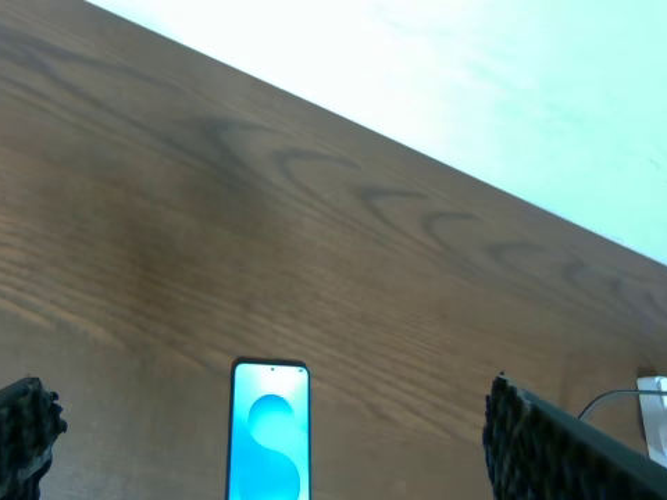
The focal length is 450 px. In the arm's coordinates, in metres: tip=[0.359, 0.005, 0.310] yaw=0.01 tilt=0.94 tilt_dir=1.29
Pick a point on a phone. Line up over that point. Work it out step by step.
Phone: at (267, 465)
Spot straight below the gripper: (131, 441)
Gap right in the picture ≈ 0.114 m
Gap up in the picture ≈ -0.017 m
Picture right, in the arm's axes = (cos(yaw), sin(yaw)) = (cos(0.01), sin(0.01)) = (1.000, 0.010)
Picture up, in the arm's axes = (-sin(yaw), cos(yaw)) = (-0.010, 1.000)
Move = gap right × picture right + gap up × picture up = 0.114 × (1.000, 0.010) + (-0.017) × (-0.010, 1.000) = (0.114, -0.016) m
New position = tip + move = (0.359, 0.005) + (0.114, -0.016) = (0.473, -0.011) m
Length of the move = √(0.114² + (-0.016)²) = 0.115 m
Lined up to begin with (within 0.02 m)? 0.115 ≥ 0.02, so no
